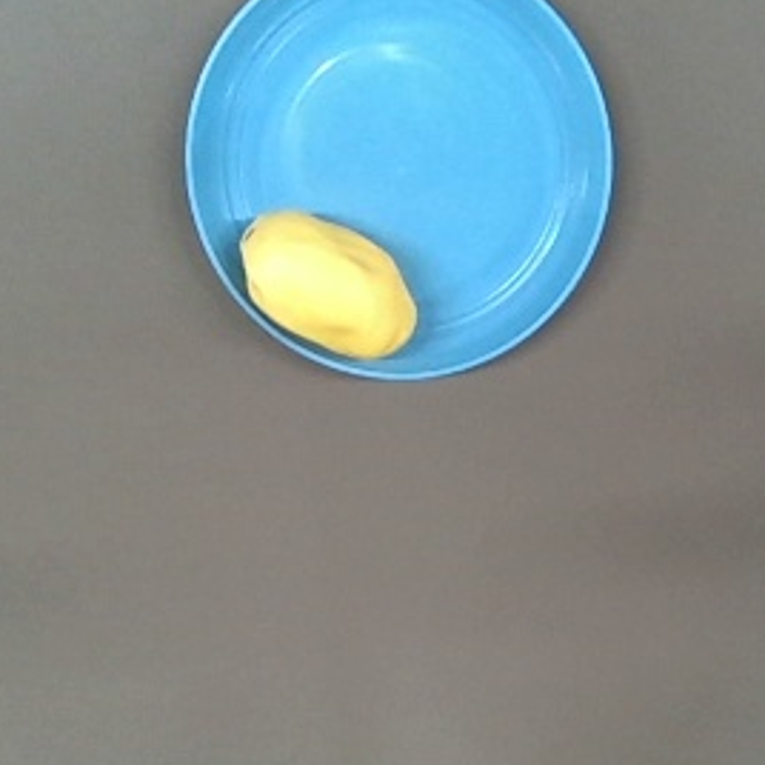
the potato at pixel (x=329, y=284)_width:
5.5 centimetres
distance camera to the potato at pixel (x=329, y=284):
50.0 centimetres
